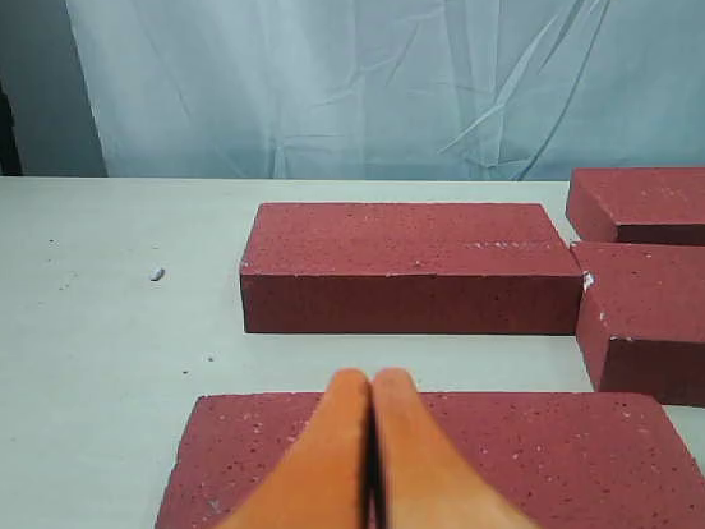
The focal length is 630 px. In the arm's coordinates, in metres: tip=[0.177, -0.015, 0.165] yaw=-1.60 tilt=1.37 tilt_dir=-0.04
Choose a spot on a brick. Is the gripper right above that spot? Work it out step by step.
Brick: at (568, 486)
Spot straight below the gripper: below the image
Error right in the image ≈ 0.096 m
Error up in the image ≈ 0.097 m
Image right, in the arm's axes = (cos(yaw), sin(yaw)) = (cos(-1.60), sin(-1.60)) = (-0.029, -1.000)
Image up, in the arm's axes = (-sin(yaw), cos(yaw)) = (1.000, -0.029)
Move = error right * image right + error up * image up = 0.096 * (-0.029, -1.000) + 0.097 * (1.000, -0.029) = (0.094, -0.099) m
Goal = tip + move = (0.177, -0.015) + (0.094, -0.099) = (0.271, -0.114) m
Length of the move = sqrt(0.094^2 + (-0.099)^2) = 0.137 m
Lined up (within 0.02 m)? 0.137 >= 0.02, so no
